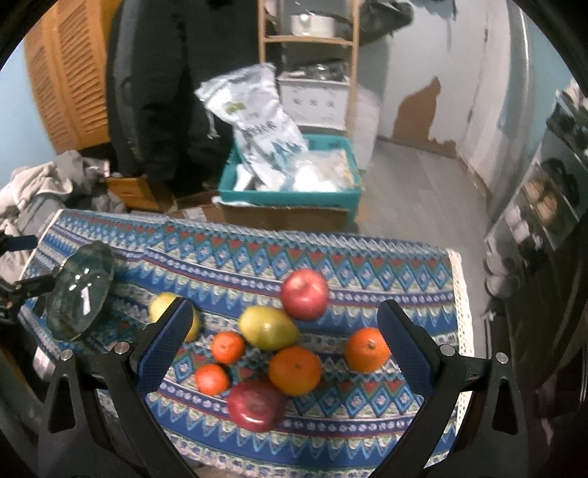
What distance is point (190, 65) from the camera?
0.44m

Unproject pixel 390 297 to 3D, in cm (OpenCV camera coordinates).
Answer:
(17.4, 9.8, 33.5)

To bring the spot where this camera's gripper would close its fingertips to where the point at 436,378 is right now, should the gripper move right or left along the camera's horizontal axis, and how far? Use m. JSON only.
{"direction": "right", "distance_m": 0.051}

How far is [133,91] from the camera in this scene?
1.382ft

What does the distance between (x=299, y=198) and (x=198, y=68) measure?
17.75 inches

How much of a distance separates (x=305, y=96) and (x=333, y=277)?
21.87 inches

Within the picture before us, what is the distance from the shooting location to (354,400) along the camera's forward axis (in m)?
0.24

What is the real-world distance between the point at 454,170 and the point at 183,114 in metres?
1.64

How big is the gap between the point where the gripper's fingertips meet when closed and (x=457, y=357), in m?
0.10

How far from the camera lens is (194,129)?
60.2cm

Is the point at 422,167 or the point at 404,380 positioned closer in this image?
the point at 404,380

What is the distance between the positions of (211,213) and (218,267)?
456 millimetres

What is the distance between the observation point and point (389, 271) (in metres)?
0.36

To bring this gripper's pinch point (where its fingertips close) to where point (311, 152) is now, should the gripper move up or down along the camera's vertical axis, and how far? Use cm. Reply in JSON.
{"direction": "up", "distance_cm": 24.0}

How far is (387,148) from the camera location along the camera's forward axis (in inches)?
53.18

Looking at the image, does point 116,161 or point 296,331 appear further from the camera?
point 116,161

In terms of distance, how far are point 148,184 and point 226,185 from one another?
52.1cm

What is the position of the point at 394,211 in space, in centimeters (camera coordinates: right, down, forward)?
(51.7, -12.3, 97.1)

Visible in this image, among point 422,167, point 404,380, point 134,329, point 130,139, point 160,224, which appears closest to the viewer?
point 404,380

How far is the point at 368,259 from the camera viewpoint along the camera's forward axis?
0.37 meters

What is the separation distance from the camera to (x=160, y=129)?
520 mm

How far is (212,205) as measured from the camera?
0.78m

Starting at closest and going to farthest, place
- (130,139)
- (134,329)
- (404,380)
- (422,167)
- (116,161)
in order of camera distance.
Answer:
(404,380) → (134,329) → (130,139) → (116,161) → (422,167)

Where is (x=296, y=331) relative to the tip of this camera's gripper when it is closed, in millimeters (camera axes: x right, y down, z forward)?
(15, 87, 153)

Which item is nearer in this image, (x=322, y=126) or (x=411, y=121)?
(x=322, y=126)

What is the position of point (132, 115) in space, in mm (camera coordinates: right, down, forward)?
(-440, -355, 478)

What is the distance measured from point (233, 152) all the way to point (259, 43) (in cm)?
37.5
